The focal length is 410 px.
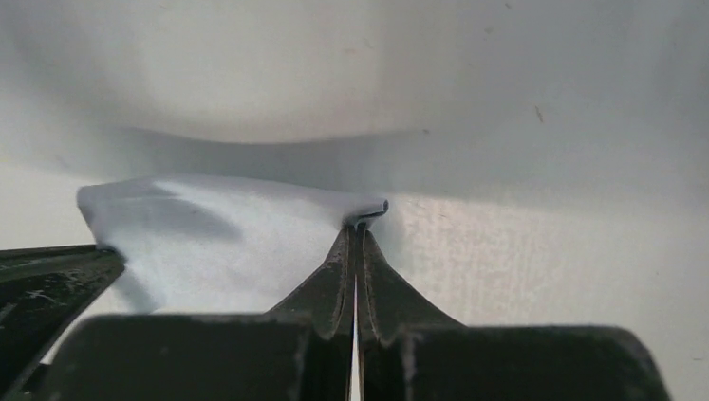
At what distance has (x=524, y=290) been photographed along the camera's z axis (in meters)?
0.17

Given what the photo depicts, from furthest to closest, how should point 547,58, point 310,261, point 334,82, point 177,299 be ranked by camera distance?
point 177,299
point 310,261
point 334,82
point 547,58

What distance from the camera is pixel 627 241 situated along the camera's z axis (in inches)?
5.83

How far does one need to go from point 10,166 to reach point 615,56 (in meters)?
0.29

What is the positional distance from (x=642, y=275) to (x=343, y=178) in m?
0.12

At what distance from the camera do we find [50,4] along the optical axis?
0.17 m

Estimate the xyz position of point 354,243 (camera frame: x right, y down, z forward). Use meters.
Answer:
(0.000, 0.013, 0.129)

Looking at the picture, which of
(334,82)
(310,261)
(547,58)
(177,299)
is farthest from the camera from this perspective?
(177,299)

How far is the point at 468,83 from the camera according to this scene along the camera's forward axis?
0.461ft

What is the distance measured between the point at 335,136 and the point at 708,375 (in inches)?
7.00

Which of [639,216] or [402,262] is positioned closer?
[639,216]

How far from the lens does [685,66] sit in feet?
0.40

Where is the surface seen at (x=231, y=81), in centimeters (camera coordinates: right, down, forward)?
(-5.0, -4.8, 16.5)

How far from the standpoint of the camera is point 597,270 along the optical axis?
15.6cm

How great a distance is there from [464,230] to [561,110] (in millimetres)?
58

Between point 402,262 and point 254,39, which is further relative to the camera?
point 402,262

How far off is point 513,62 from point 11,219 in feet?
0.94

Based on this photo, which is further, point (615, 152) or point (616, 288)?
point (616, 288)

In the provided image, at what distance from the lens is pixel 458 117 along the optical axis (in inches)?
5.76

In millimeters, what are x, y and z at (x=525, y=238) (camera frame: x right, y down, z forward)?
(67, 15, 159)

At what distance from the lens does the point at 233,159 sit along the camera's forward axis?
0.18 m

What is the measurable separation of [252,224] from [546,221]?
0.12 m

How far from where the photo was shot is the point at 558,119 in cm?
13.7
